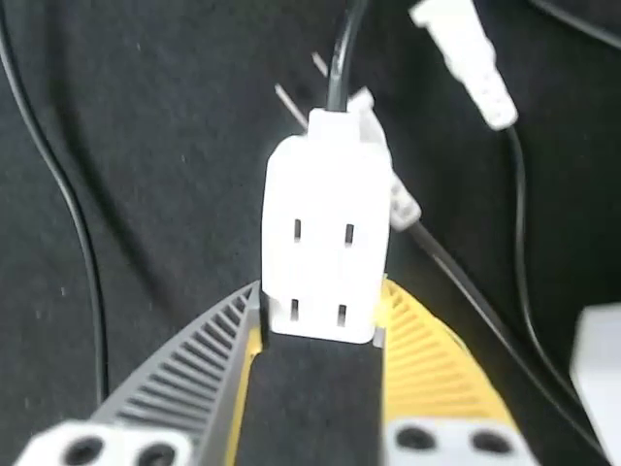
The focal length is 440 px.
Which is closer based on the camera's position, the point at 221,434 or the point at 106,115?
the point at 221,434

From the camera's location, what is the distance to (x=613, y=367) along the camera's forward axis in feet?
0.358

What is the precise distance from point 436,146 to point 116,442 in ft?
0.339

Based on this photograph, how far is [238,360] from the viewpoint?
98 mm

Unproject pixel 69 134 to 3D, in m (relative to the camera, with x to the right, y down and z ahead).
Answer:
(-0.070, -0.028, 0.135)

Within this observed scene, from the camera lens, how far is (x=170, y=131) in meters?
0.131

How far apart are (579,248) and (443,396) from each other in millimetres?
75

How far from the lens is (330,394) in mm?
145

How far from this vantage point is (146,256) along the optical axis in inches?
5.55

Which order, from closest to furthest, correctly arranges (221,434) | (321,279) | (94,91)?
(221,434), (321,279), (94,91)

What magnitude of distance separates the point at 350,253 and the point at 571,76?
0.076m

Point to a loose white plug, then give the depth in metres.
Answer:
(374,146), 0.104 metres

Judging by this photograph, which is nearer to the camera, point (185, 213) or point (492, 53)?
point (492, 53)

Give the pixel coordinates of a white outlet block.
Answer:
(325, 243)

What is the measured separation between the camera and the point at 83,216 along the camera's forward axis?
0.140 m

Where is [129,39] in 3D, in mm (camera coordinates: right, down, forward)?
(-49, -54, 127)

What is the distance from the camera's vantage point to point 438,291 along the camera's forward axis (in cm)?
13.4

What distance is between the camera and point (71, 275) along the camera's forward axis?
0.475ft

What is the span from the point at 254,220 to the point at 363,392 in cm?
6.6
